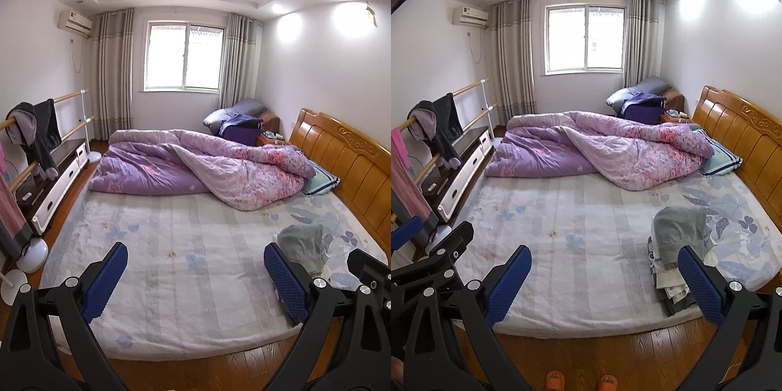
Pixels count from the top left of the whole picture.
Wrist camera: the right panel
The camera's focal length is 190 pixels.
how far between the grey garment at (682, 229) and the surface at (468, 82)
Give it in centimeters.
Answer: 315.9
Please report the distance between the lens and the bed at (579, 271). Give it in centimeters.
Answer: 72.6
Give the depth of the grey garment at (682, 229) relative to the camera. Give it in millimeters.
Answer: 604
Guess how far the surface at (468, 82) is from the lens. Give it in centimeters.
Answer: 197.9
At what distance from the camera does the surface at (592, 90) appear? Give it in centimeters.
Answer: 293.2
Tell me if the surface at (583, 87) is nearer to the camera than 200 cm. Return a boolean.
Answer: False
